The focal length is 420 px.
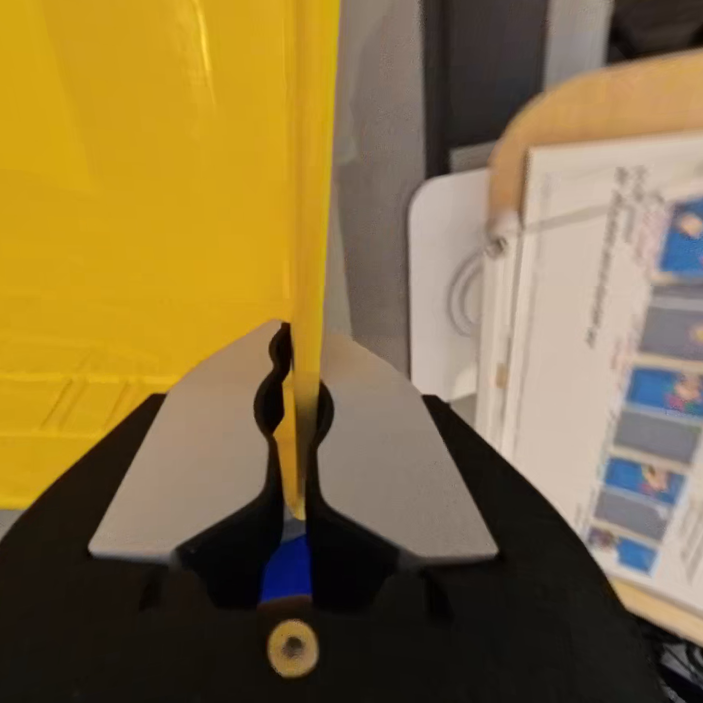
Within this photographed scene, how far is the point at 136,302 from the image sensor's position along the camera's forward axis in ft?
0.61

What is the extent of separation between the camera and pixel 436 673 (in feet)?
0.16

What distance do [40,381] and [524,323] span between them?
262mm

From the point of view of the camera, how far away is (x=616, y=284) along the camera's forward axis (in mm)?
247

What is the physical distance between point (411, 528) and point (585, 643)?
2.5cm

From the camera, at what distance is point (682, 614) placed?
31.5 cm

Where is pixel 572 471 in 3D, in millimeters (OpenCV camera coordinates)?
(146, 82, 309)

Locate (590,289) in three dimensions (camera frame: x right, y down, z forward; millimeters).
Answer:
(128, -34, 253)

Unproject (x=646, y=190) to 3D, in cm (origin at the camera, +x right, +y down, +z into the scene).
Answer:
(13.7, -7.7, 22.4)

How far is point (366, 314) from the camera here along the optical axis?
39.2 centimetres

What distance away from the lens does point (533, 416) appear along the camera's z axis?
0.998 ft

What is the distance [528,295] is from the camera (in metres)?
0.27

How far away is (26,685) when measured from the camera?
0.04m

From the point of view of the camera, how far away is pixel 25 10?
0.396 feet

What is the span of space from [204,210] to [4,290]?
10.6 centimetres
